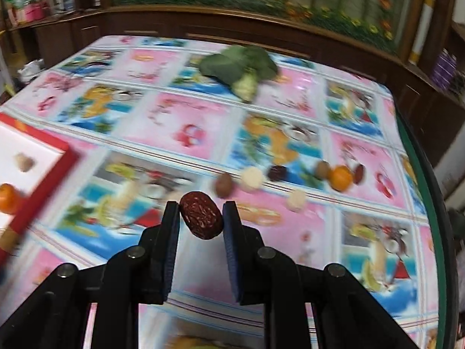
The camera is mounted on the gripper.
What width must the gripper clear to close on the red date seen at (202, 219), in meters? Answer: about 0.018 m
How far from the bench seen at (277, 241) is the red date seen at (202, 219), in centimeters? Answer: about 12.6 cm
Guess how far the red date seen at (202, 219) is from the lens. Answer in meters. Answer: about 0.111 m
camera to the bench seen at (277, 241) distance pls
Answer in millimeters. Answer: about 200 mm
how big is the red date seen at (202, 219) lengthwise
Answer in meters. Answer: about 0.027 m
